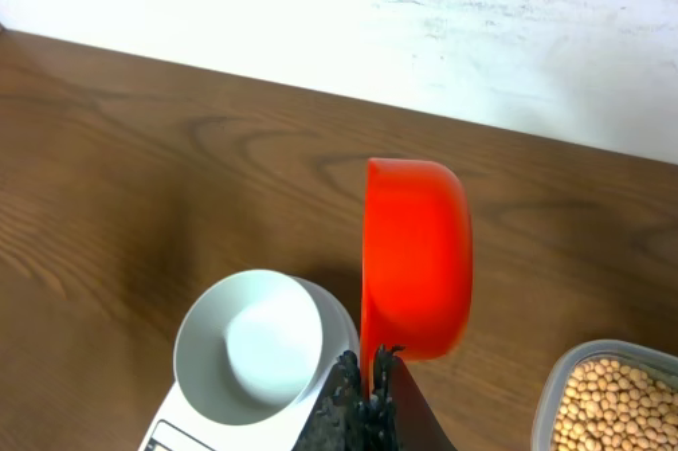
Operator: Is the red scoop @ (416, 255) positioned less than 2 cm from the arm's fingertips?
Robot: no
Operator: Is the beans @ (663, 423) positioned less than 20 cm from the arm's fingertips?
Robot: no
